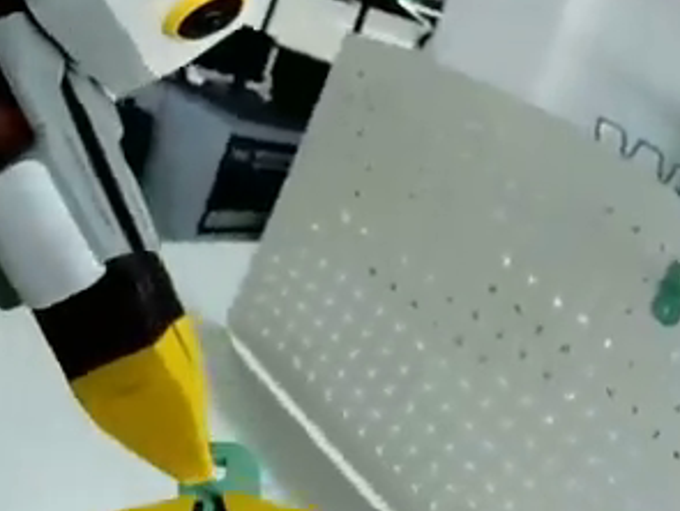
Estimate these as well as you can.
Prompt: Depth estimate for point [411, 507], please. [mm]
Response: 416

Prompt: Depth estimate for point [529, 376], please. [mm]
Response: 362

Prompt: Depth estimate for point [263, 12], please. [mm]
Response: 4302

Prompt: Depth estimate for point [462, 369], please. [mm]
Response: 397

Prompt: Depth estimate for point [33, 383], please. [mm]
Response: 355

